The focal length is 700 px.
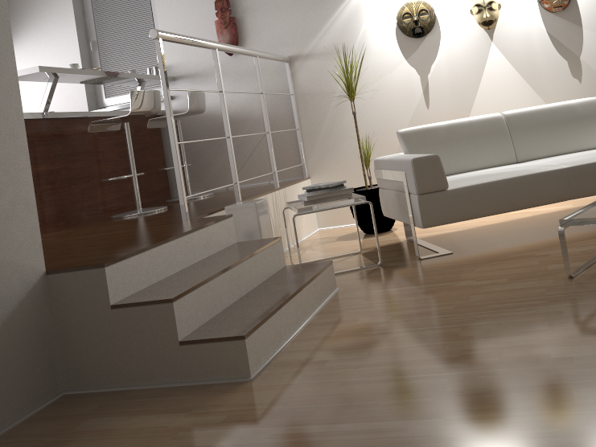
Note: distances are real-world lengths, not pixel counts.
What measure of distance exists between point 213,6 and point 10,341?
419cm

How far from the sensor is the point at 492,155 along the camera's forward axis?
4530 mm

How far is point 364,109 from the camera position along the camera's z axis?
5781mm

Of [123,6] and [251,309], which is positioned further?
[123,6]

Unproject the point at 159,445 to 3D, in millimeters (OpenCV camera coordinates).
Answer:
(-384, 608, 2121)

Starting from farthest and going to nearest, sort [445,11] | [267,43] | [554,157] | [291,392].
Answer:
[267,43] → [445,11] → [554,157] → [291,392]

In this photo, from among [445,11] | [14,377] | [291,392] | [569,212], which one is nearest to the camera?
[291,392]

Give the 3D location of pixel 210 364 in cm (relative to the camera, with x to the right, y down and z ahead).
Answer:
(-30, 48, 258)

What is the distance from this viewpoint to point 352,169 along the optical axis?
5895mm

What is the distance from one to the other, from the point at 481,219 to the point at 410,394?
3.17 m

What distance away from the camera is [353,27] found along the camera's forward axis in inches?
224

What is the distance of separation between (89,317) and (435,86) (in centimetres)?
372

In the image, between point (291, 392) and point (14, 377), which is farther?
point (14, 377)

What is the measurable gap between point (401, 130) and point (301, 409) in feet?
8.82

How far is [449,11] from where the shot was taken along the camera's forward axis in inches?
214

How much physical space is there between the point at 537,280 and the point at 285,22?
3537mm

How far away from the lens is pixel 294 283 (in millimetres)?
3240

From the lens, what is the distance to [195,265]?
3.24 m

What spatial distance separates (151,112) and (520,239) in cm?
263

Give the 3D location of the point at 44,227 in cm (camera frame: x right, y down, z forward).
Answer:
(-165, 1, 471)

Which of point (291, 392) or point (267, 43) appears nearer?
point (291, 392)

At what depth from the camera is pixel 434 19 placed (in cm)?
546

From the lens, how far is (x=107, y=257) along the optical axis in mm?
2805
